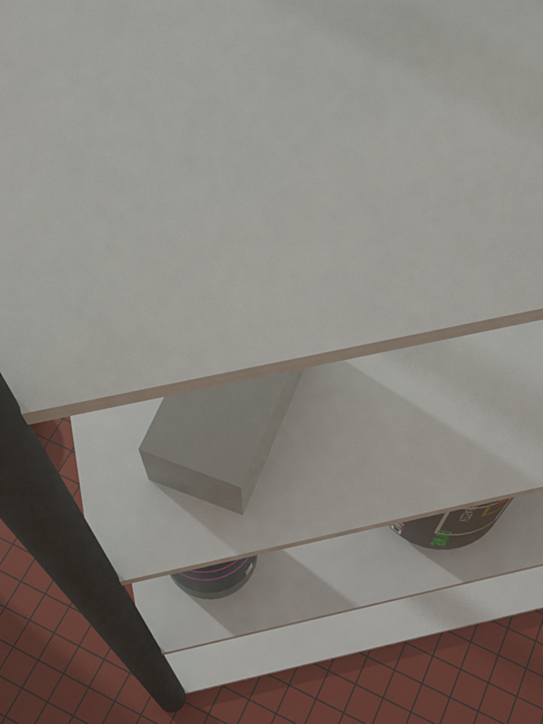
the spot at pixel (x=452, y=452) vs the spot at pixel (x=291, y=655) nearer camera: the spot at pixel (x=452, y=452)
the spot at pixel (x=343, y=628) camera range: 61.6 centimeters
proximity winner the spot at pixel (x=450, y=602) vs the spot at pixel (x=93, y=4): the spot at pixel (x=93, y=4)
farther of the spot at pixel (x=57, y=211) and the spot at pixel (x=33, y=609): the spot at pixel (x=33, y=609)
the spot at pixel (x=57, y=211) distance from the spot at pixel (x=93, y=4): 7.2 centimeters
